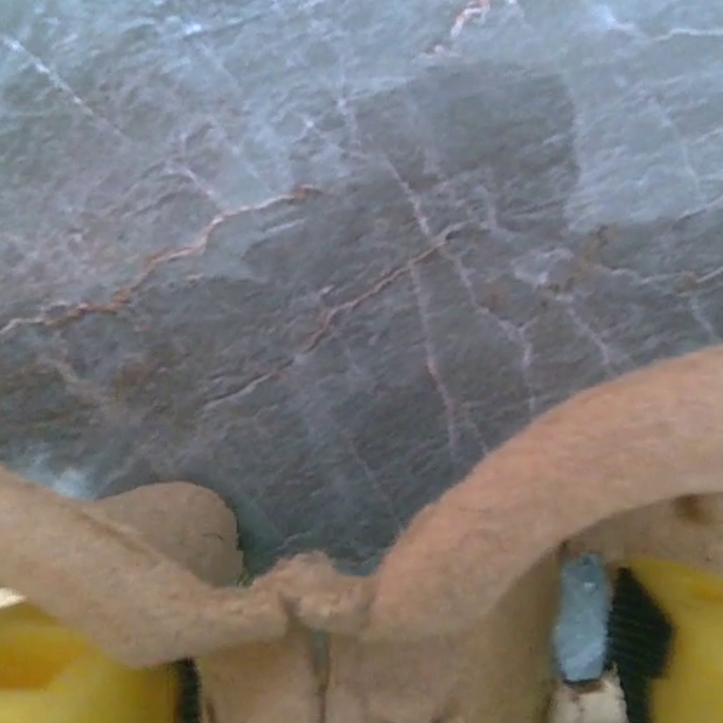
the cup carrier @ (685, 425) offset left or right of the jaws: Right 1 inch
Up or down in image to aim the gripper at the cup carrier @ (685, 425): Up
